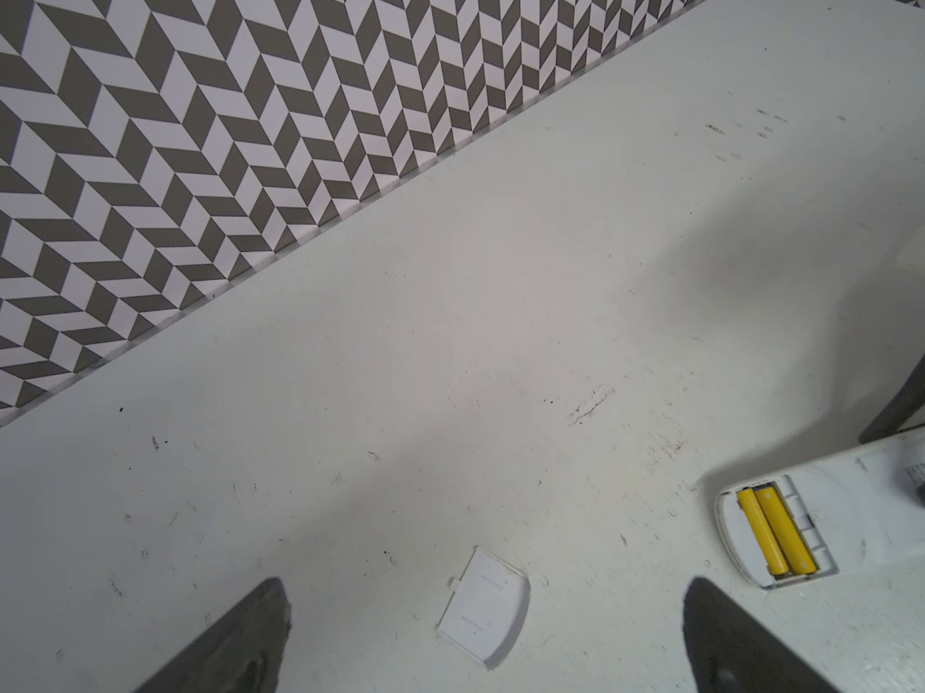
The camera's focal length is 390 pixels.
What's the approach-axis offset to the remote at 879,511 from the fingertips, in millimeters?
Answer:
104 mm
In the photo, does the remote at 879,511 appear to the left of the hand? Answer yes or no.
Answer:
No
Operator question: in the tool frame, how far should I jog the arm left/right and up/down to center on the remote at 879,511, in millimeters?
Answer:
Right by 227 mm and down by 77 mm
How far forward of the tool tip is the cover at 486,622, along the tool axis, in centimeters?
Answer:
8 cm
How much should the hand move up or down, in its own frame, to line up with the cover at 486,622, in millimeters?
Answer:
Down by 136 mm
